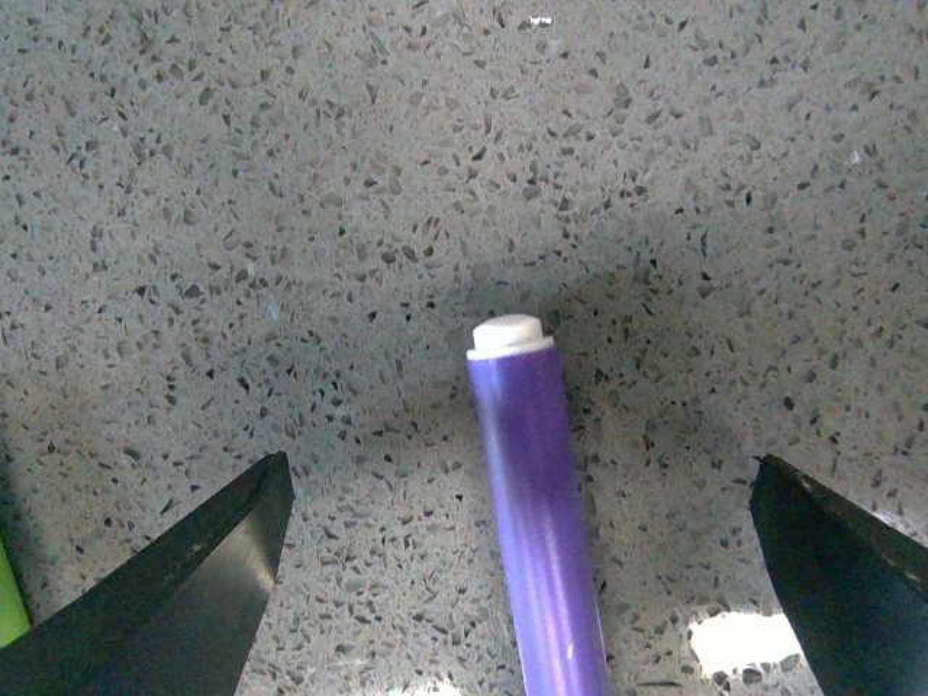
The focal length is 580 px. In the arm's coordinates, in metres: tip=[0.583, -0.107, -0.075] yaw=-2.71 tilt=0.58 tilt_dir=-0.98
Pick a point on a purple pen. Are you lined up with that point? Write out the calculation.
Purple pen: at (535, 508)
Where the gripper would land: (514, 478)
Gap right in the picture: about 0.005 m
Gap up in the picture: about -0.004 m
Picture right, in the arm's axes = (cos(yaw), sin(yaw)) = (cos(-2.71), sin(-2.71)) = (-0.908, -0.418)
Picture up, in the arm's axes = (-sin(yaw), cos(yaw)) = (0.418, -0.908)
Move = gap right * picture right + gap up * picture up = 0.005 * (-0.908, -0.418) + (-0.004) * (0.418, -0.908) = (-0.006, 0.002) m
Target = tip + move = (0.583, -0.107) + (-0.006, 0.002) = (0.577, -0.105) m
Distance to move = sqrt((-0.006)^2 + 0.002^2) = 0.006 m
Lined up (within 0.02 m)? 0.006 < 0.02, so yes
